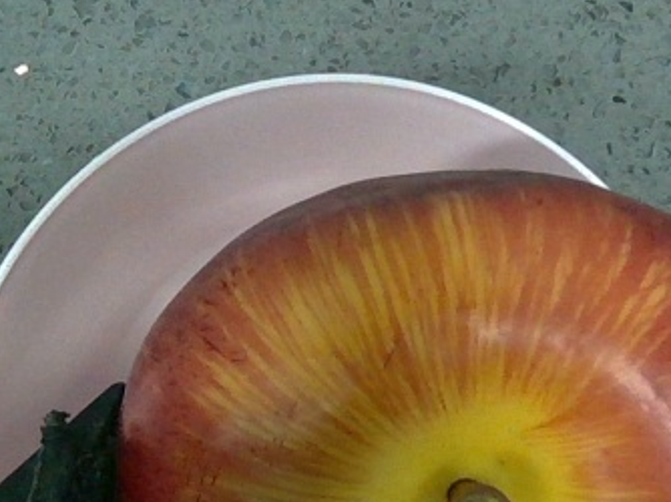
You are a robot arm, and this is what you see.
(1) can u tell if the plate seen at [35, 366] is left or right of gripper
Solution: Easy: left.
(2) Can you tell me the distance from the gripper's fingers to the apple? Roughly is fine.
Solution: Looks like 1 inch.
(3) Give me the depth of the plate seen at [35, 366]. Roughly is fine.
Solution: 5 inches, roughly.
